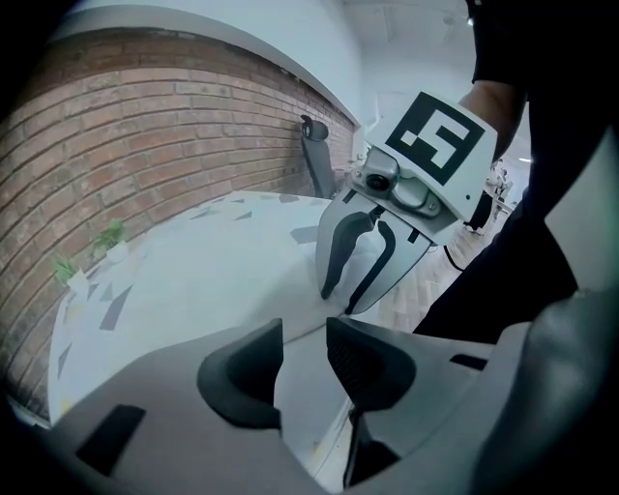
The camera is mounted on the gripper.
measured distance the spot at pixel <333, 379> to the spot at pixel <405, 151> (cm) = 18.7
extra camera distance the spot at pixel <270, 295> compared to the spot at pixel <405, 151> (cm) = 8.4
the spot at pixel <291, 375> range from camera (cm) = 9.6
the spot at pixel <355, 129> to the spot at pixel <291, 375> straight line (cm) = 296.8
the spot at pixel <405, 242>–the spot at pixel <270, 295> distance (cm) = 14.9
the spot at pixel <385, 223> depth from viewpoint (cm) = 11.5
